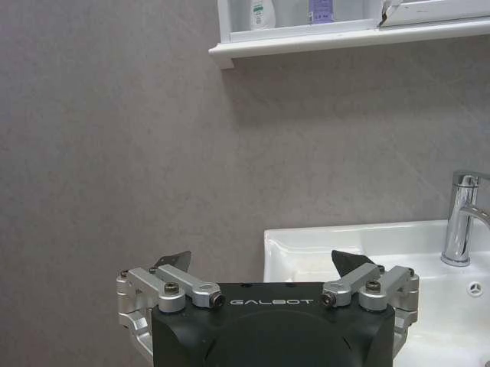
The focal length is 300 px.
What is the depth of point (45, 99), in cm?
67.7
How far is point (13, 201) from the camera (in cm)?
73.2
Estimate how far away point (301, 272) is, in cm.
63.6
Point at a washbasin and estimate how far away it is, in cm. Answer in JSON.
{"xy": [449, 336], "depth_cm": 56.1}
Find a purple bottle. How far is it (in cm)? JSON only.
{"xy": [320, 13], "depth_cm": 53.4}
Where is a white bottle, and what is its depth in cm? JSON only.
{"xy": [262, 13], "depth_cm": 53.5}
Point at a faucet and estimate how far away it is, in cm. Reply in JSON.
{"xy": [463, 210], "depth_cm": 57.8}
